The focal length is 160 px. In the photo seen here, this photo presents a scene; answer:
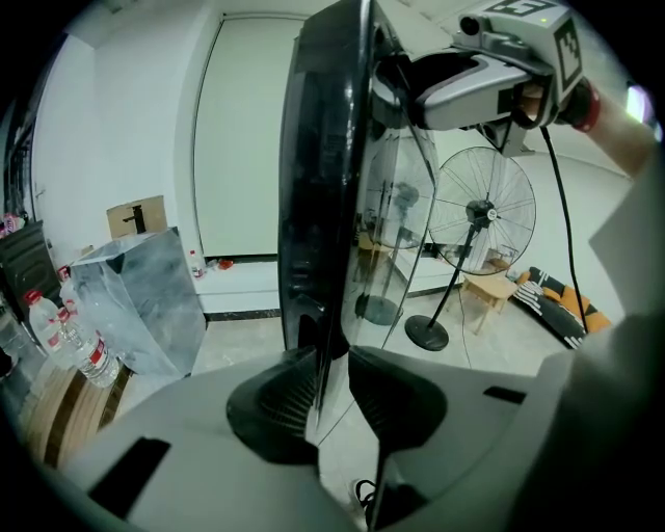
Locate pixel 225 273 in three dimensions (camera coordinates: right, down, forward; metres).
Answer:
(-0.821, 0.047, 1.104)

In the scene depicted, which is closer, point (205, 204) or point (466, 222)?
point (466, 222)

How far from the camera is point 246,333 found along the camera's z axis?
3.628 ft

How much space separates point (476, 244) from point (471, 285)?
2.135 ft

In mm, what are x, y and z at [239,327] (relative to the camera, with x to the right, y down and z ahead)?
(-741, 490, 1131)

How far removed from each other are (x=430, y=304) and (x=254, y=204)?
194.0 centimetres

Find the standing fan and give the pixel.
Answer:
(480,209)

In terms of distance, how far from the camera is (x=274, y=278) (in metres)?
1.14

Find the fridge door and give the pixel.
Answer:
[322, 155]

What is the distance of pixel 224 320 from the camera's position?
115.3 centimetres

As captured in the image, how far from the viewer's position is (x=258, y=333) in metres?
1.13

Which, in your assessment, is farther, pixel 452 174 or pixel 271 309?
pixel 271 309

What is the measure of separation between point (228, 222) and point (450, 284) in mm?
1737

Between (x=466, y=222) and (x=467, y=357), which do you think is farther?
(x=467, y=357)

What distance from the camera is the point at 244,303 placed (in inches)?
45.05

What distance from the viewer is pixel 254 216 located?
1074mm

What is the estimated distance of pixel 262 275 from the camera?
115.2 cm

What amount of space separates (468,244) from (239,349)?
1.76 meters

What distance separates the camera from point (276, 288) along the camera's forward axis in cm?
116.8
